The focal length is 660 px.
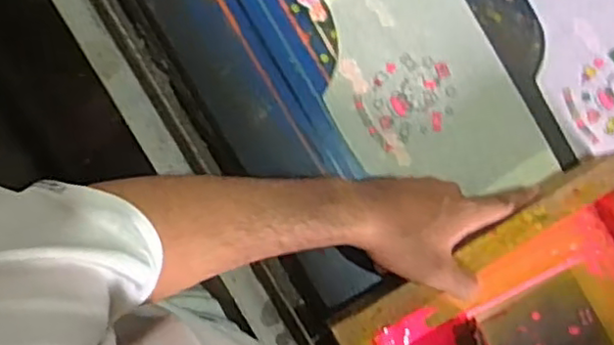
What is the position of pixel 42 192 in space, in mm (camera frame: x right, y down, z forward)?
(-151, 11, 368)

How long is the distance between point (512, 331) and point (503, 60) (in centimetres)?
24.7

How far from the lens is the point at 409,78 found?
611 millimetres

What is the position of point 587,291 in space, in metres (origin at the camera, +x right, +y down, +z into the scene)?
(0.253, 0.110, 0.622)

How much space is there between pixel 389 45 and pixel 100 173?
3.129 ft

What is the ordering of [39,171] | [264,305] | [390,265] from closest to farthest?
[390,265]
[264,305]
[39,171]

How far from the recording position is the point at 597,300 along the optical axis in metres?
0.62

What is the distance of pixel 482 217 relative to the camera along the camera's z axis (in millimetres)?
560

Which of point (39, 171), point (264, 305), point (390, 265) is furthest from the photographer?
point (39, 171)

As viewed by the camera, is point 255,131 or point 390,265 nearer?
point 390,265

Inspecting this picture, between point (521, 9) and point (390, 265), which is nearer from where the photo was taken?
point (390, 265)

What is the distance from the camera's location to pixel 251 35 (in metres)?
0.60

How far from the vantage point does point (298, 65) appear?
60.0 cm

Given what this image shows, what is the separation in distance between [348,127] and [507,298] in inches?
8.49

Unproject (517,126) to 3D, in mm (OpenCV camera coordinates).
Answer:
(187, -40, 621)

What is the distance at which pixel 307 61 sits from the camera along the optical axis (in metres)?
0.60

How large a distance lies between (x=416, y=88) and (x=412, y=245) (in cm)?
15.6

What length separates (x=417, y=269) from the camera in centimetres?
53.1

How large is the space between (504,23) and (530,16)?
0.02 meters

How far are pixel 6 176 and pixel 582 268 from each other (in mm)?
1234

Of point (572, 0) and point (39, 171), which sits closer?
point (572, 0)

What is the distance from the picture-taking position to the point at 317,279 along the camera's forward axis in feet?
1.96

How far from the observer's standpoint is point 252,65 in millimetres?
597
